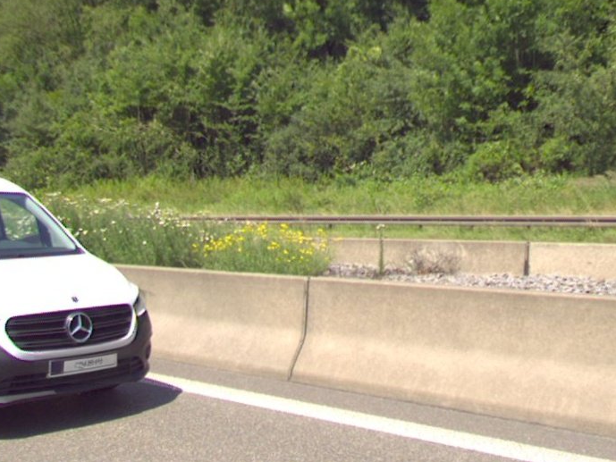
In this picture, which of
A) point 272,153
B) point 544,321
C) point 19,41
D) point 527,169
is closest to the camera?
point 544,321

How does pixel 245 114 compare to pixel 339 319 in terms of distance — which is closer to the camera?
pixel 339 319

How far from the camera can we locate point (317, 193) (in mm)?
42718

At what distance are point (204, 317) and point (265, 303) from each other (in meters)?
0.86

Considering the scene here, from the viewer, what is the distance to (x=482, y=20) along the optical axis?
3704cm

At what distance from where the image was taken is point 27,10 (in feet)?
216

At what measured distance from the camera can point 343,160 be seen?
41.1 m

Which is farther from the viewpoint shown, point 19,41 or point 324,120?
point 19,41

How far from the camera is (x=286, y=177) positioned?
4398 centimetres

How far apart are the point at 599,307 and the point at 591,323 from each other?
110 mm

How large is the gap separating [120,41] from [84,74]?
638 cm

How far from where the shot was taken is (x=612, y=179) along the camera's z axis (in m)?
29.7

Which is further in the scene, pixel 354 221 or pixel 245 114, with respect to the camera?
pixel 245 114

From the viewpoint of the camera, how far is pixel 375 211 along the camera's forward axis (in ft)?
114

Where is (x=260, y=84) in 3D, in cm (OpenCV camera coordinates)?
(-249, -756, 4708)

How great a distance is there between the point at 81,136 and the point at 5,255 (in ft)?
157

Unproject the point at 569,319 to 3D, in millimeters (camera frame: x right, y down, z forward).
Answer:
(1722, 561, 5858)

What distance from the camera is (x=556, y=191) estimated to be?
31.5 m

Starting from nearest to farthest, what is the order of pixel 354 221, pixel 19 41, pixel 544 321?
pixel 544 321 < pixel 354 221 < pixel 19 41

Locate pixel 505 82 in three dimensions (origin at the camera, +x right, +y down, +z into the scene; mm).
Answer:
(8466, -6155, 37793)

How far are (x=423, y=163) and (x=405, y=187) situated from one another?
1851mm

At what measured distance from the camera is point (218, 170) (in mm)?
49355

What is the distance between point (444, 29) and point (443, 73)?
6.55 ft
